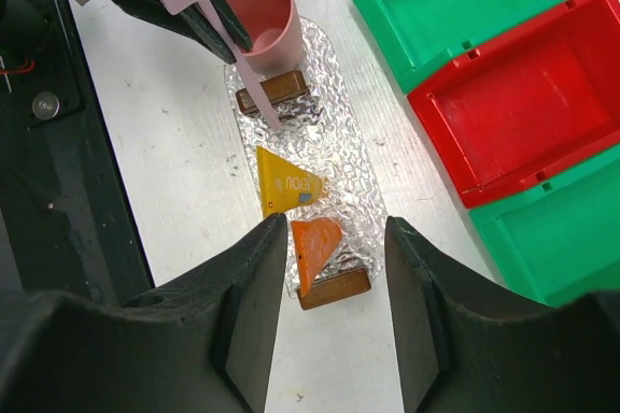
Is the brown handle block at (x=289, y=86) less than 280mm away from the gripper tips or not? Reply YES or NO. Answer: YES
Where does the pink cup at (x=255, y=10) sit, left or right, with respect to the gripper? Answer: left
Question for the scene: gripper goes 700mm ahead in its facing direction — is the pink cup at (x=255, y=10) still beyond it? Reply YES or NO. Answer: NO
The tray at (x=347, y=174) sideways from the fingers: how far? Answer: 8mm to the right
